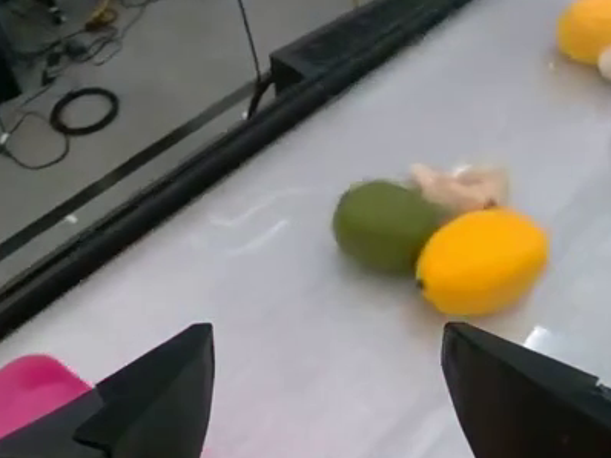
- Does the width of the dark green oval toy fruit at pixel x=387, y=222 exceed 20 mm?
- Yes
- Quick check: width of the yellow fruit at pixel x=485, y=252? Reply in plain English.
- I'd put it at 66 mm.
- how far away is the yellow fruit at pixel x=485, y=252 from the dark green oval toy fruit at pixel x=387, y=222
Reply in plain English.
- About 52 mm, straight-line.
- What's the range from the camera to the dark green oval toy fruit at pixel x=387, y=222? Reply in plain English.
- 266 mm from the camera.
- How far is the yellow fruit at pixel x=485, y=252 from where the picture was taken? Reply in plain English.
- It's about 241 mm away.
